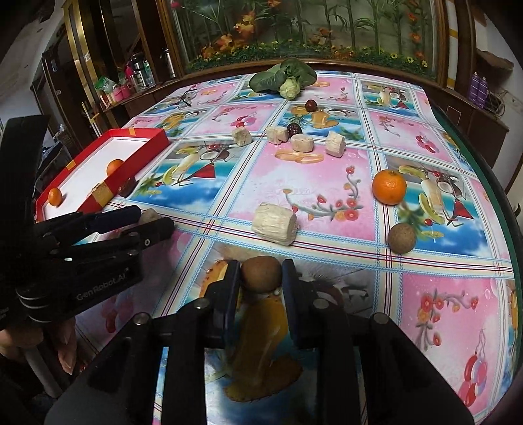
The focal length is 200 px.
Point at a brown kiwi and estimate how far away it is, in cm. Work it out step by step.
Position in the image: (261, 273)
Edges: (260, 255), (262, 293)
Apparent size = sqrt((262 - 260)^2 + (293 - 255)^2) = 38 px
Actual size: about 2.2 cm
Depth = focal length * actual size / apparent size = 200 * 2.2 / 38 = 11.6 cm
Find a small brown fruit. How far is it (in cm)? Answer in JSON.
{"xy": [402, 238], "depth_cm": 10.9}
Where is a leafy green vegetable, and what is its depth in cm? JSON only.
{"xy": [284, 80], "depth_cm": 31.1}
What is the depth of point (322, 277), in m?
0.119
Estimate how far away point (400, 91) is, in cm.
29.6
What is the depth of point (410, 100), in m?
0.285
